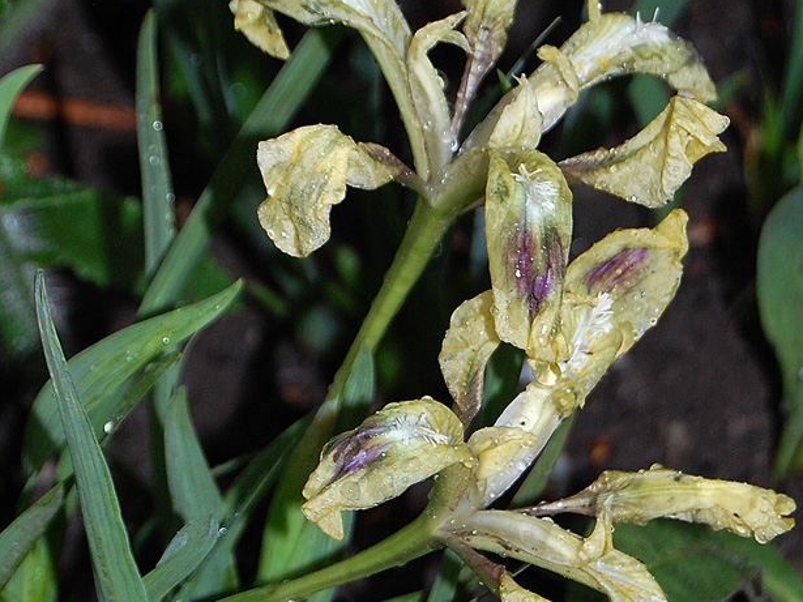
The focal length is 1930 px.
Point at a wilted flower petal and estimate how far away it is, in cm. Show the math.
Pixel: (682, 503)
Endpoints: (533, 511), (791, 511)
Size in pixels = 791 - 533 = 258 px
Physical size ≈ 3.9 cm
Distance from the camera = focal length · physical size / size in pixels = 1930 · 3.9 / 258 = 29.2 cm
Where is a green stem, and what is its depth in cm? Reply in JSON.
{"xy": [298, 588], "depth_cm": 29.4}
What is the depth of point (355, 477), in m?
0.276
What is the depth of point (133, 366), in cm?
31.6
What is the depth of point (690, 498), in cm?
29.0
